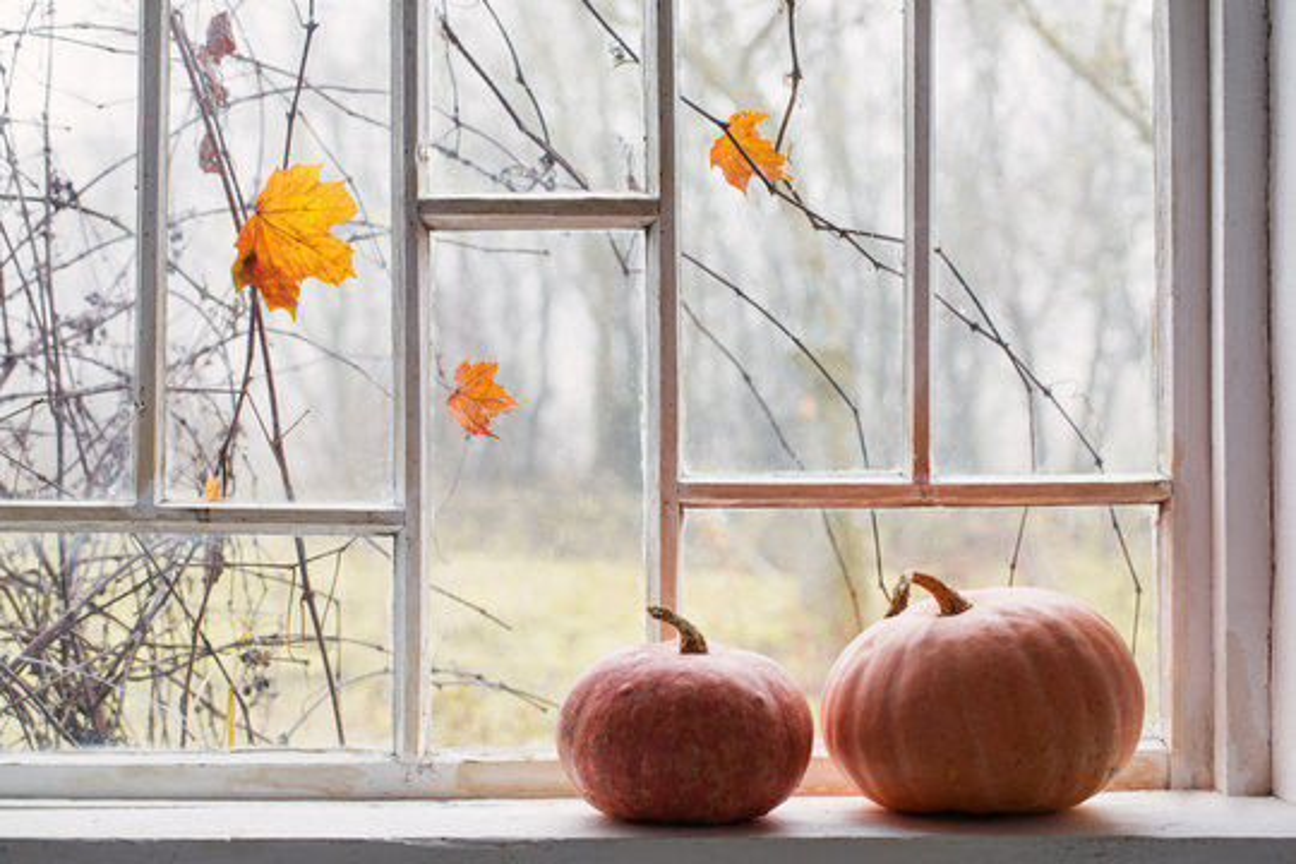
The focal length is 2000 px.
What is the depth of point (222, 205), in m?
1.74
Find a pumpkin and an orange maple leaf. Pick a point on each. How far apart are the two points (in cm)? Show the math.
Pumpkin: pixel (982, 704), depth ≈ 152.9 cm
Orange maple leaf: pixel (294, 236), depth ≈ 174.1 cm
Difference in the image plane ≈ 67.8 cm
Depth difference = 174.1 - 152.9 = 21.2 cm
Total distance = sqrt(difference in the image plane^2 + depth difference^2) = sqrt(67.8^2 + 21.2^2) = 71.0 cm
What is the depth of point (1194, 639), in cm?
170.0
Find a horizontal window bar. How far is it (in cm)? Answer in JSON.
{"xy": [920, 490], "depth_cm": 171.5}
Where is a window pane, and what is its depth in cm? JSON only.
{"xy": [534, 478], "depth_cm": 172.9}
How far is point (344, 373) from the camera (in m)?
1.74
